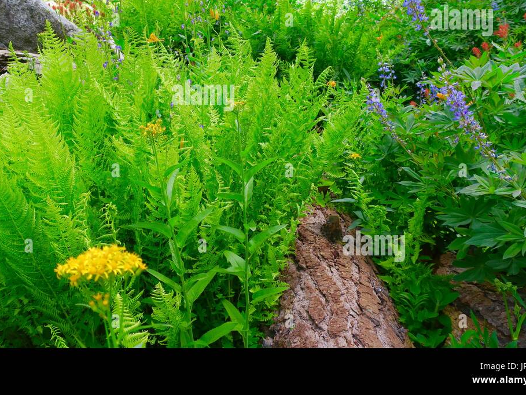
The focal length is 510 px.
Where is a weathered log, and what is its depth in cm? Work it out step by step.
Position in the image: (333, 294)
Endpoints: (301, 222), (358, 347)
Apparent size = sqrt((358 - 301)**2 + (347 - 222)**2) = 137 px
Actual size ~ 42.6 cm
Depth = focal length * actual size / apparent size = 510 * 42.6 / 137 = 158.6 cm
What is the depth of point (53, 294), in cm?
132.6
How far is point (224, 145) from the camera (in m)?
1.64
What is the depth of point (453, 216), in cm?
154.3
